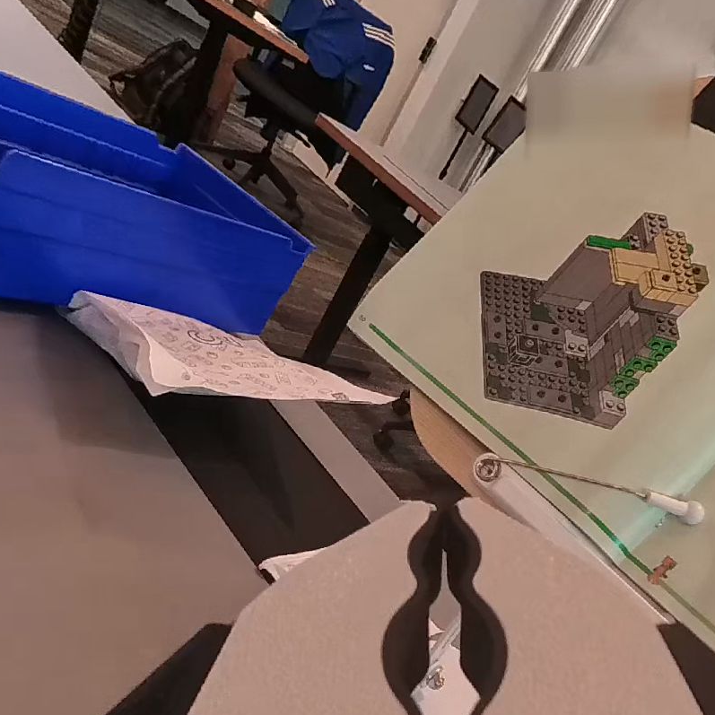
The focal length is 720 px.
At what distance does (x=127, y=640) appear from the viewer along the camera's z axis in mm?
355

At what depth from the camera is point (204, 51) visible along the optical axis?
3.503 metres

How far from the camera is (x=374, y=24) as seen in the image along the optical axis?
454.4 centimetres

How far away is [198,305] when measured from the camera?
0.687 meters

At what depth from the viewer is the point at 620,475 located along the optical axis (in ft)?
0.970

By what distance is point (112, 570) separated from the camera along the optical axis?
1.298ft
